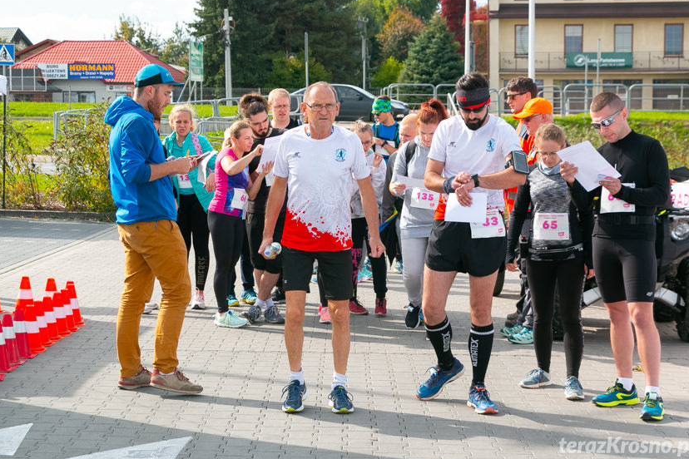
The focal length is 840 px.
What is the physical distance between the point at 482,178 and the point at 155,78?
238 centimetres

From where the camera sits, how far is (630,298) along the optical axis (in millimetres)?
5362

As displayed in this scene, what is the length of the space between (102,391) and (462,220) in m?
2.80

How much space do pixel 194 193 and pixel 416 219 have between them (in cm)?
235

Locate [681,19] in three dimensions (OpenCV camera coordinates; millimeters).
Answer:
(22511, -14052, 56025)

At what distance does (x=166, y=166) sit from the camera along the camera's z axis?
569 centimetres

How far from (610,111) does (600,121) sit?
0.30 ft

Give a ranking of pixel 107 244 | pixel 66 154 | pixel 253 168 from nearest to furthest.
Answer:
1. pixel 253 168
2. pixel 107 244
3. pixel 66 154

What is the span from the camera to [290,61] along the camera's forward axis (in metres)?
62.3

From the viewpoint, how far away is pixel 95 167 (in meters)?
16.4

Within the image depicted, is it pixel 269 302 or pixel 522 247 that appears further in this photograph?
pixel 269 302

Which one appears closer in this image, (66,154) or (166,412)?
(166,412)

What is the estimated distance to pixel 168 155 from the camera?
28.0 feet

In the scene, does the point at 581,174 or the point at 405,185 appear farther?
the point at 405,185

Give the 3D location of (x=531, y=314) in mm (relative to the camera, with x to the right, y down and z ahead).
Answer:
(1680, 767, 7543)

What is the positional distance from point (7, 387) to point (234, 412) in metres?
1.75

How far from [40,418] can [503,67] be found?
5200 centimetres

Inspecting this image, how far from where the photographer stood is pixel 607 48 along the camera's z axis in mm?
56373

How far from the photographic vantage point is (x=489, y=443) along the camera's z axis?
4931 millimetres

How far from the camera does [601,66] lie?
5603 cm

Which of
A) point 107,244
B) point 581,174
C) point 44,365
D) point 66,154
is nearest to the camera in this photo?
point 581,174

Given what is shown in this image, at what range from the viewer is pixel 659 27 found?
5649 centimetres

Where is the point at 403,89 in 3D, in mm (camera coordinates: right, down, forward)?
(2994, -7056, 42165)
